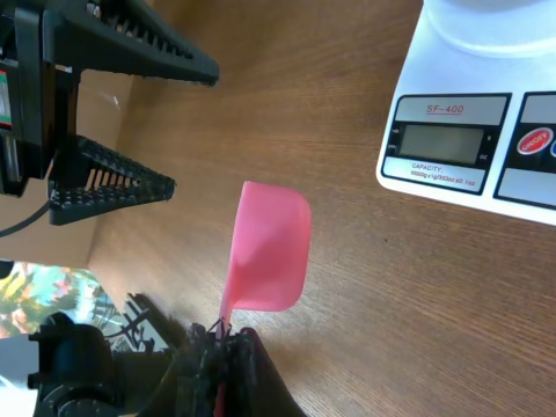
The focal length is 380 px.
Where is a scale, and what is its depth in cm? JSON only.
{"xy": [494, 139], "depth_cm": 20.3}
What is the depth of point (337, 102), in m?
0.330
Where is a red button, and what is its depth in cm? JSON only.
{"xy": [535, 140], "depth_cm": 18.7}
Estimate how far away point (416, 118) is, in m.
0.242
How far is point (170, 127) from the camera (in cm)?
63.1
